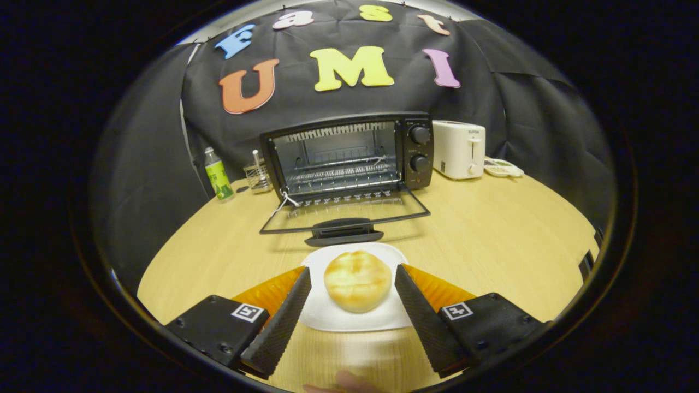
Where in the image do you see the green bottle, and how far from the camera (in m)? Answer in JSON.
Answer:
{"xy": [217, 174], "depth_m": 0.424}

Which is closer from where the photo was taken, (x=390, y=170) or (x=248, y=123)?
(x=390, y=170)

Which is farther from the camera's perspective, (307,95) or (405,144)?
(307,95)

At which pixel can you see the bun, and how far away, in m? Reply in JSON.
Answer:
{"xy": [357, 280], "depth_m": 0.153}

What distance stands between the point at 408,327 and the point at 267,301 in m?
0.131

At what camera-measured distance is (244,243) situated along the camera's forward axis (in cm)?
28.1

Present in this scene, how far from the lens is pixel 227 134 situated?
0.598 m

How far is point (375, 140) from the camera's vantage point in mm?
501

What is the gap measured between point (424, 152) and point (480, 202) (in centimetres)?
16.7

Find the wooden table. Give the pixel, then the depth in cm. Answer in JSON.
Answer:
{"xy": [491, 234], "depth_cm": 21.4}

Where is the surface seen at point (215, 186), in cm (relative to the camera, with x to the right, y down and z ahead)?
(-43.4, -6.0, 43.8)

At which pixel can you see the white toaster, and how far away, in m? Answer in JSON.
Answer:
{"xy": [459, 149], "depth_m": 0.354}

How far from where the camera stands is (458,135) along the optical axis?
1.097ft

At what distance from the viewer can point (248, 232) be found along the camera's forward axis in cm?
31.4

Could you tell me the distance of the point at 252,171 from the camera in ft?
1.519

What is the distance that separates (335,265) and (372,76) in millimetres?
816

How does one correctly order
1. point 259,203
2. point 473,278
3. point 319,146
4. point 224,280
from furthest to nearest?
point 319,146, point 259,203, point 224,280, point 473,278

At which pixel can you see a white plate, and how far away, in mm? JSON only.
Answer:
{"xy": [333, 316], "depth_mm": 147}

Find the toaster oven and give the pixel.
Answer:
(350, 159)

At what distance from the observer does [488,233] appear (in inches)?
8.65

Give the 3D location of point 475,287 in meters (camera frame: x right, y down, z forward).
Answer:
(0.138, 0.109, 0.145)

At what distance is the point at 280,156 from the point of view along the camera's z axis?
0.325m

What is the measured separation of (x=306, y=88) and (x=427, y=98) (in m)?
0.535
